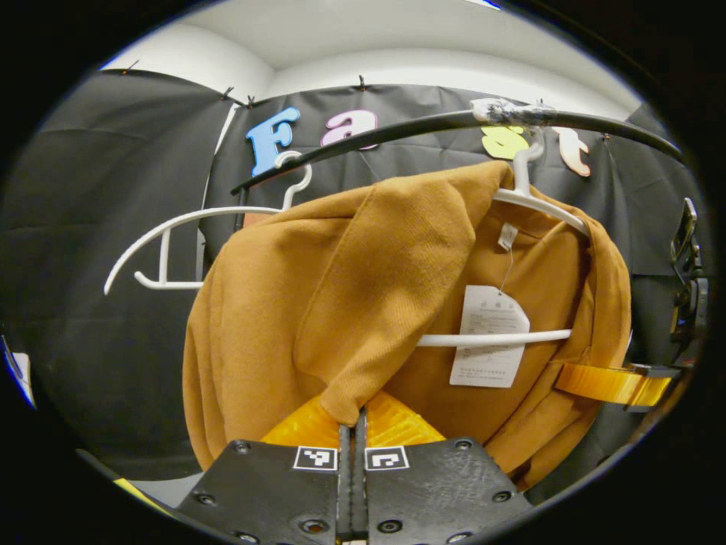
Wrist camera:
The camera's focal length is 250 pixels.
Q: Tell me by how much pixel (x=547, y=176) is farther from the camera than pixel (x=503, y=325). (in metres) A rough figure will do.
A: 0.42
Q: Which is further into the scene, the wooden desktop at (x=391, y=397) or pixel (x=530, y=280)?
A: not in view
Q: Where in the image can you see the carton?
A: carton not visible
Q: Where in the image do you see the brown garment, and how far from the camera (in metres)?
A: (x=355, y=303), 0.10 meters
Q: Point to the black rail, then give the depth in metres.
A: (x=400, y=129), 0.16 meters
